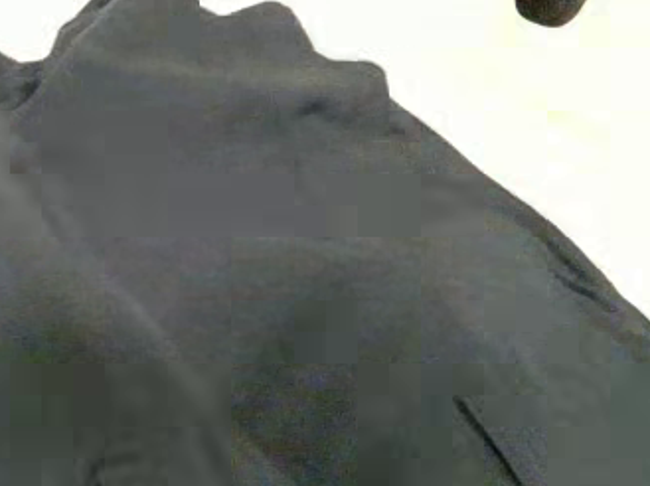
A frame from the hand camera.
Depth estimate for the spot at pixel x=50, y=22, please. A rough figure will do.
That's 45 centimetres.
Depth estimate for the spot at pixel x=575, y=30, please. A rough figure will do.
That's 65 centimetres.
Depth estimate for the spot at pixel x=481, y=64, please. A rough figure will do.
That's 69 centimetres.
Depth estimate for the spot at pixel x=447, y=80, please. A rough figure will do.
That's 62 centimetres.
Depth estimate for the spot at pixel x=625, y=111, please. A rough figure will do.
That's 64 centimetres.
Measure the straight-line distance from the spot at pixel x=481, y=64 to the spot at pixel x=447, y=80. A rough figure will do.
Approximately 9 centimetres.
